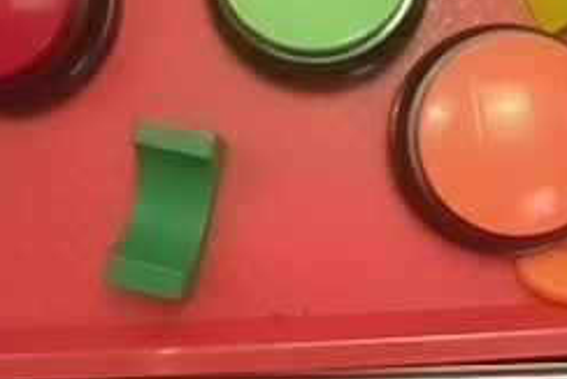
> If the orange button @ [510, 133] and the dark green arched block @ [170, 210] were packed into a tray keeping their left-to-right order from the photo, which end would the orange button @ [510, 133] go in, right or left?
right
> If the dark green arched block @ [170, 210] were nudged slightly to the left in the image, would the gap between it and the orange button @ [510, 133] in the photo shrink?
no
